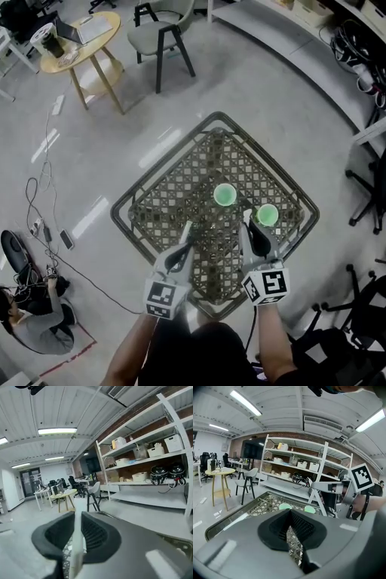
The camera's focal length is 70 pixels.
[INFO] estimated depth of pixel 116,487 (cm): 267
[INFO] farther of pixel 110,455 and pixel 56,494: pixel 110,455
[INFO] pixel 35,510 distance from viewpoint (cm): 212
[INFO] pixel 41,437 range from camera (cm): 173
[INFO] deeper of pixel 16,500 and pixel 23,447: pixel 16,500
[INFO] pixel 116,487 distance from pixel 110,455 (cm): 122
